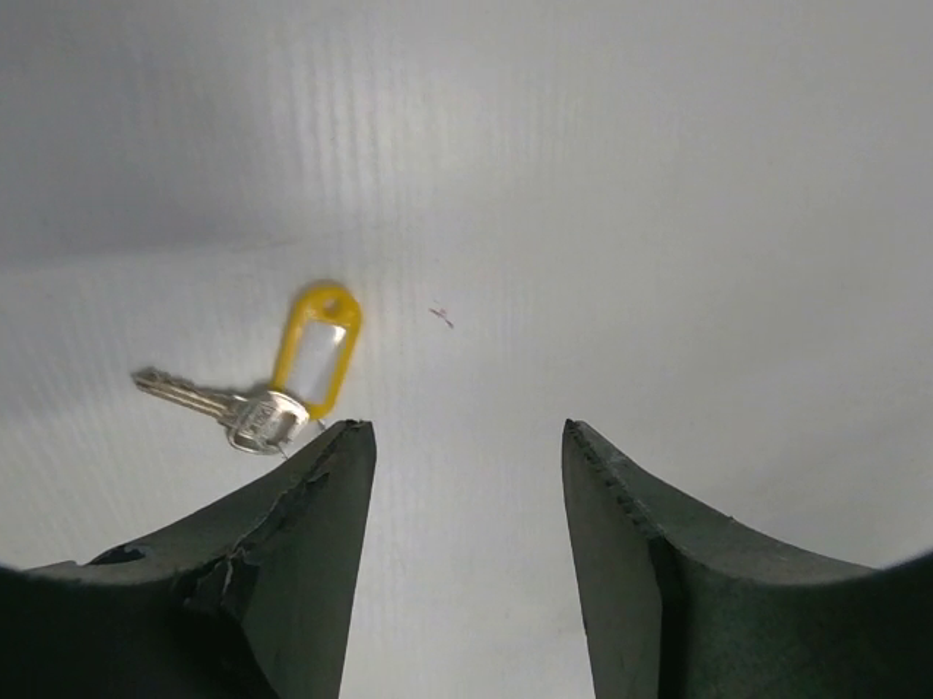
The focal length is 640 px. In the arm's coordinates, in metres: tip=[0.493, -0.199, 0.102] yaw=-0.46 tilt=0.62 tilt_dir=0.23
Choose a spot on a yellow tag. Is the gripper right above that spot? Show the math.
Yellow tag: pixel (323, 326)
Going straight down, the gripper lands at: (353, 310)
Offset right in the picture ≈ -0.010 m
Offset up in the picture ≈ -0.004 m
Picture right, in the arm's axes = (cos(yaw), sin(yaw)) = (cos(-0.46), sin(-0.46)) = (0.896, -0.444)
Picture up, in the arm's axes = (-sin(yaw), cos(yaw)) = (0.444, 0.896)
Move = offset right * picture right + offset up * picture up = -0.010 * (0.896, -0.444) + (-0.004) * (0.444, 0.896) = (-0.011, 0.001) m
Goal = tip + move = (0.493, -0.199) + (-0.011, 0.001) = (0.482, -0.198) m
Length of the move = sqrt((-0.011)^2 + 0.001^2) = 0.011 m
Lined up (within 0.02 m)? 0.011 < 0.02, so yes
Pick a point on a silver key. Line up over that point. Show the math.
Silver key: pixel (263, 418)
Going straight down, the gripper lands at: (353, 310)
Offset right in the picture ≈ -0.035 m
Offset up in the picture ≈ -0.034 m
Picture right, in the arm's axes = (cos(yaw), sin(yaw)) = (cos(-0.46), sin(-0.46)) = (0.896, -0.444)
Picture up, in the arm's axes = (-sin(yaw), cos(yaw)) = (0.444, 0.896)
Move = offset right * picture right + offset up * picture up = -0.035 * (0.896, -0.444) + (-0.034) * (0.444, 0.896) = (-0.046, -0.015) m
Goal = tip + move = (0.493, -0.199) + (-0.046, -0.015) = (0.447, -0.214) m
Length of the move = sqrt((-0.046)^2 + (-0.015)^2) = 0.048 m
Lined up before the move (within 0.02 m)? 0.048 >= 0.02, so no
